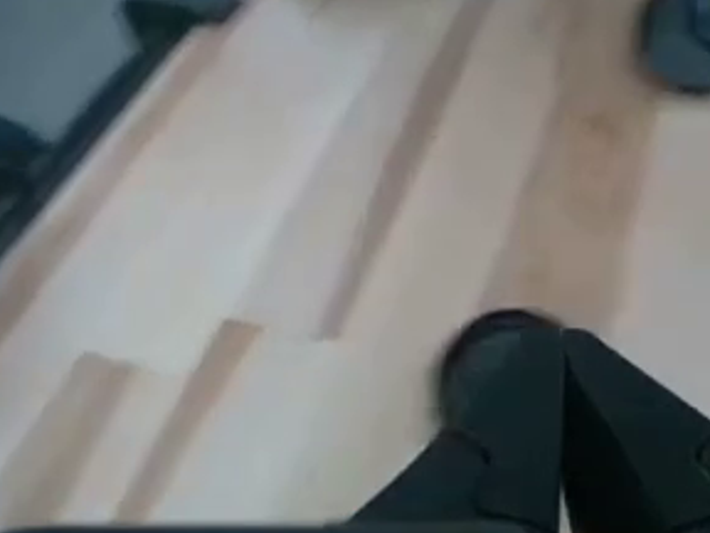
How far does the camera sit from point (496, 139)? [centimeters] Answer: The depth is 33.5 cm.
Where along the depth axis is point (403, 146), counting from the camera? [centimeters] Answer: Its depth is about 34.1 cm.
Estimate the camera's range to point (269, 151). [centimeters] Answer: About 35.3 cm.
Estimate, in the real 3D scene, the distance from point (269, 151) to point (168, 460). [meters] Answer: ~0.140 m
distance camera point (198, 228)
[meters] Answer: I'd estimate 0.331 m.
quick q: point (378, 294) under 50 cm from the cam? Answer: yes
